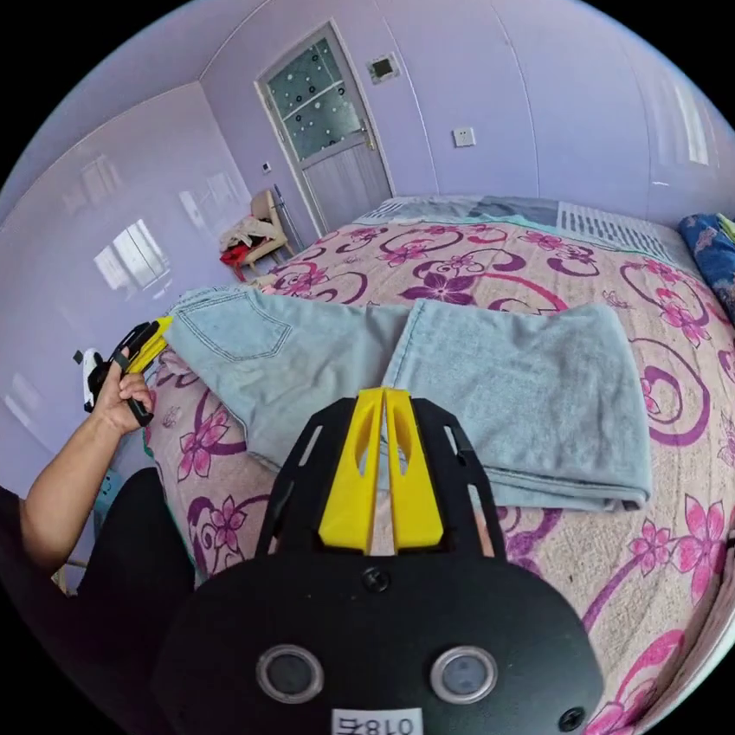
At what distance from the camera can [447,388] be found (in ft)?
0.77

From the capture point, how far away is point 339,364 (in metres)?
0.31

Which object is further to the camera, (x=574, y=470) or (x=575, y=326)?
(x=575, y=326)

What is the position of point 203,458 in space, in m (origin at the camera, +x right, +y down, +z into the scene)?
(-0.238, 0.122, 0.289)

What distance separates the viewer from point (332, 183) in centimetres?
144.4

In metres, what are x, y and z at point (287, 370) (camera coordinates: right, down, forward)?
(-0.113, 0.003, 0.337)

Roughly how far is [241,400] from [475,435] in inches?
11.48

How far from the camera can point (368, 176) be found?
125.4 centimetres

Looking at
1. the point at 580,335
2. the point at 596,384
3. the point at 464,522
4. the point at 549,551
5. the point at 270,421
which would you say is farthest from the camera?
the point at 270,421

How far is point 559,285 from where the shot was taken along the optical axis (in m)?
0.33

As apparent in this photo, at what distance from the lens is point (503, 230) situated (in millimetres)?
534

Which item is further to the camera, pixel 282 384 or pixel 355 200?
pixel 355 200

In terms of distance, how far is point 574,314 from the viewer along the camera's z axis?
0.22m

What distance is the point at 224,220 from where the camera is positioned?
6.178 feet

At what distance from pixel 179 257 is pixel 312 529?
8.316 feet

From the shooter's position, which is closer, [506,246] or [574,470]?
[574,470]

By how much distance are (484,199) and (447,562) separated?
1.22 m

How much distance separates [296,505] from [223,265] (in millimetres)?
2520

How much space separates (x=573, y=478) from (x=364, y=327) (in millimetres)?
307

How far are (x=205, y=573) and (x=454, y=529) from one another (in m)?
0.32

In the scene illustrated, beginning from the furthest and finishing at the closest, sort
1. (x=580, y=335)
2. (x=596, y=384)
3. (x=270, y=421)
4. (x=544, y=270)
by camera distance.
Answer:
(x=544, y=270) > (x=270, y=421) > (x=580, y=335) > (x=596, y=384)

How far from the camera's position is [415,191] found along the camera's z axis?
1.15 meters

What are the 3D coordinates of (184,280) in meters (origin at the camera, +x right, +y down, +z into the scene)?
(-1.615, -0.811, 1.775)
